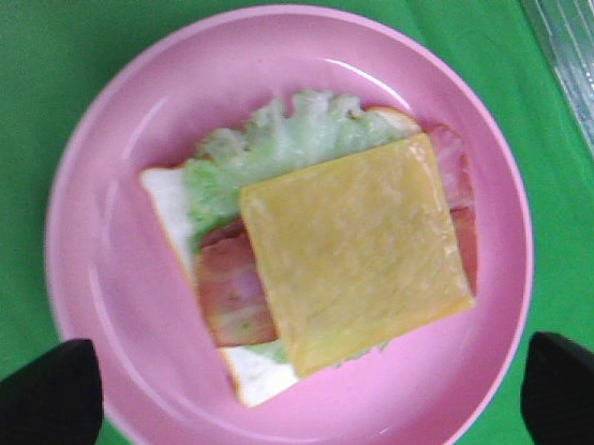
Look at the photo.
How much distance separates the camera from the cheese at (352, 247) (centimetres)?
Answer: Approximately 21.7 centimetres
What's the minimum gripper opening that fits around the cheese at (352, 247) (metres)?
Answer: Approximately 0.088 metres
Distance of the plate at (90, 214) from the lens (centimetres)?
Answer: Approximately 20.8 centimetres
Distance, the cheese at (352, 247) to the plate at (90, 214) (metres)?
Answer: Approximately 0.104 metres
